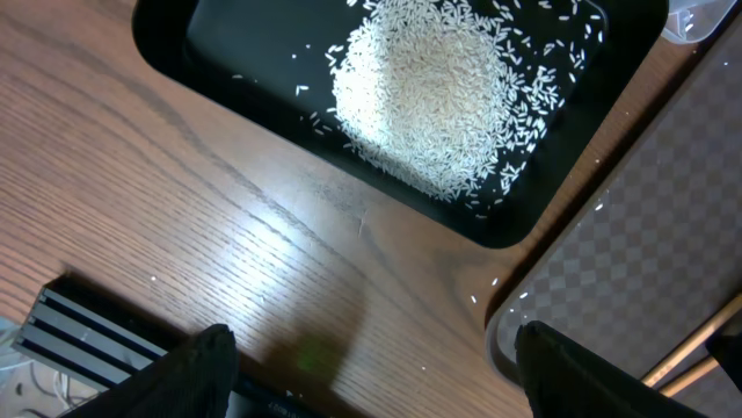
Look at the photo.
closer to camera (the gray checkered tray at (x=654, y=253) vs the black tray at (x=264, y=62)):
the black tray
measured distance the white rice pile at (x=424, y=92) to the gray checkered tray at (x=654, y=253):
0.224 metres
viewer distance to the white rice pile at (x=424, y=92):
0.253 metres
